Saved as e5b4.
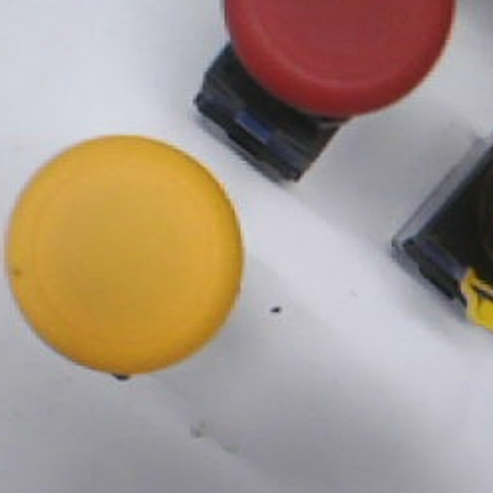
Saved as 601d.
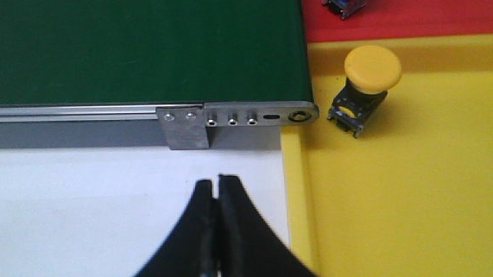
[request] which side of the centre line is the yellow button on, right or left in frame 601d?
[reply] right
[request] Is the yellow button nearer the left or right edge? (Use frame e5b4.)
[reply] left
